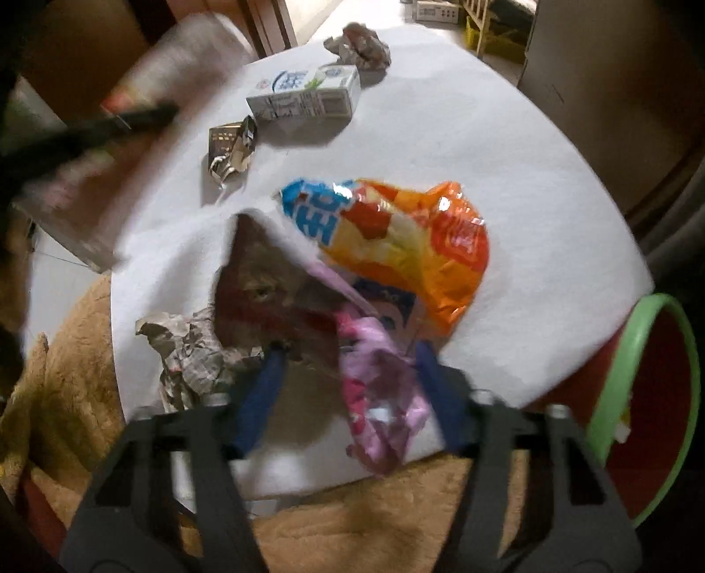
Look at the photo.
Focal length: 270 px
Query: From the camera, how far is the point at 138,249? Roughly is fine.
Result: 22 cm
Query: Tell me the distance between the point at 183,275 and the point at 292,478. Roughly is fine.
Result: 19 cm
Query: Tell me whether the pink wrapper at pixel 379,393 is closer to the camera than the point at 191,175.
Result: Yes
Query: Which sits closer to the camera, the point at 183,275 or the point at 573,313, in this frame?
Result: The point at 573,313
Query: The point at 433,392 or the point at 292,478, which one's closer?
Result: The point at 433,392
